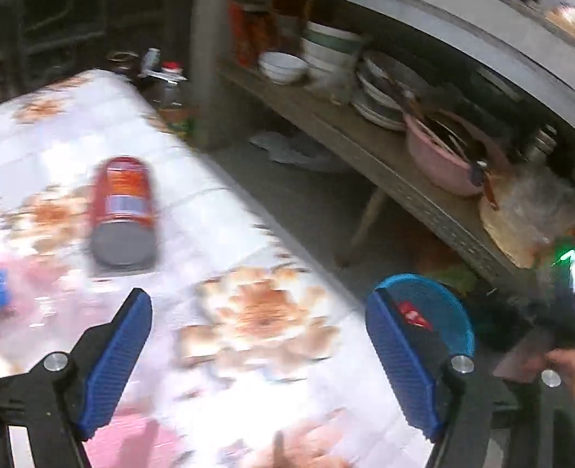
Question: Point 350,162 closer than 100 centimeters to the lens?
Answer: yes

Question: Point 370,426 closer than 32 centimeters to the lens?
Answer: yes

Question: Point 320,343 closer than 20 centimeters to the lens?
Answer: no

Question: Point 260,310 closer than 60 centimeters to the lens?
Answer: yes

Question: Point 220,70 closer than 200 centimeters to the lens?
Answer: yes

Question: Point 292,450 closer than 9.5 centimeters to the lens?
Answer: no

